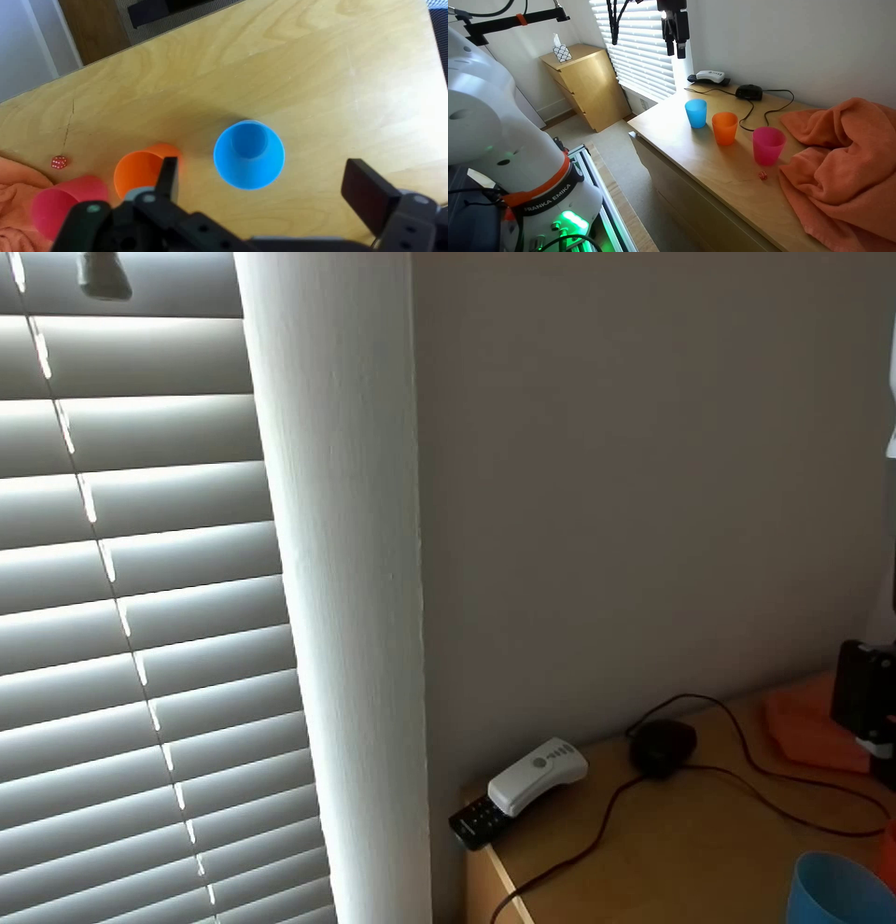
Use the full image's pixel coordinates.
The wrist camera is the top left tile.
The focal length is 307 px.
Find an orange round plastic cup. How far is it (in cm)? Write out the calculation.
Pixel: (133, 171)
Edges: (113, 181), (180, 153)
Size in the image = √((180 - 113)² + (181 - 153)²) = 73 px
Real size ≈ 9.6 cm
Distance = focal length × real size / size in the image = 307 × 9.6 / 73 = 40.4 cm
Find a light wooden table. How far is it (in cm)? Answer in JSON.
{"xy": [330, 69], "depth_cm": 37.6}
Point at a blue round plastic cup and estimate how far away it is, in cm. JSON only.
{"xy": [249, 168], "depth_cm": 38.4}
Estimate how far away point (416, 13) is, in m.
0.348
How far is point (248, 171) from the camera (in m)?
0.379
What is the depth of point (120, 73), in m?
0.422
